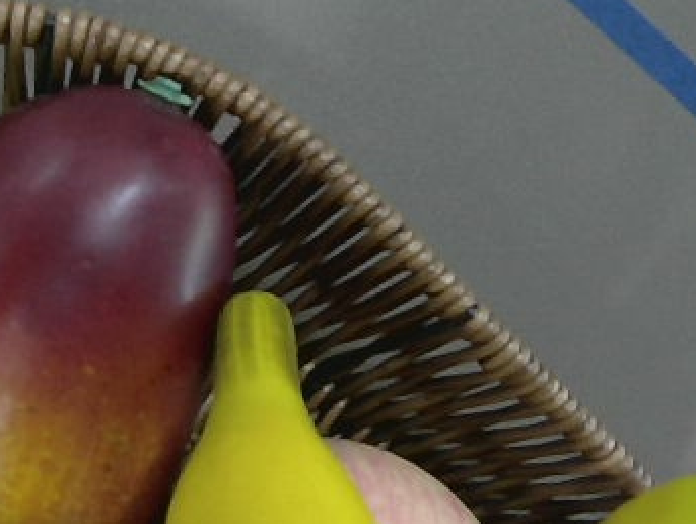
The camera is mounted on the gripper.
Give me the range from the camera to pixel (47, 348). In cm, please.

15.3 centimeters

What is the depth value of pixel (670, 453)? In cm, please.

26.6 centimeters

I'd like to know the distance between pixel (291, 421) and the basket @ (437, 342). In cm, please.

6.5 centimeters

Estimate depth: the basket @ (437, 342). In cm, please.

20.5 centimeters

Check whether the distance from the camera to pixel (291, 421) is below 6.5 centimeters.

no

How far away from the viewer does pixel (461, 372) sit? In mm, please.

213 millimeters

